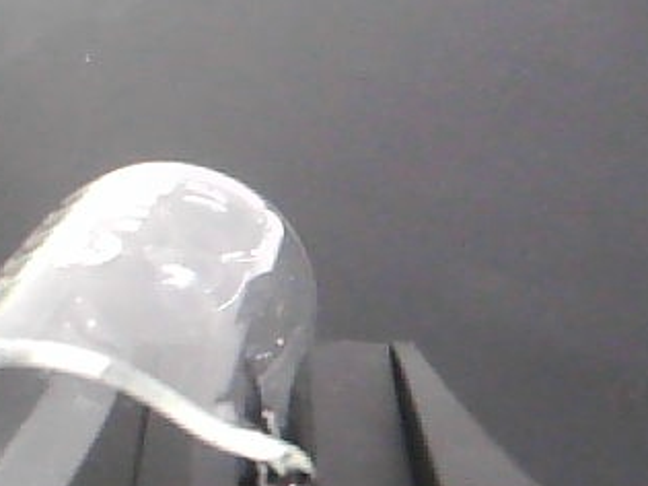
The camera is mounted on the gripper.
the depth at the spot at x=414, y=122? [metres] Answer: 0.578 m
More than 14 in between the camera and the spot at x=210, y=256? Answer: No
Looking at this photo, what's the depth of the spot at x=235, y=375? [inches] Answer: 4.6 in
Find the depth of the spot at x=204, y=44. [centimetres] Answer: 69.6 cm
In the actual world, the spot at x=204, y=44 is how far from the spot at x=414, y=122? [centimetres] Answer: 19.1 cm
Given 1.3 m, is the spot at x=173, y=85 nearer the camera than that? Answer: Yes
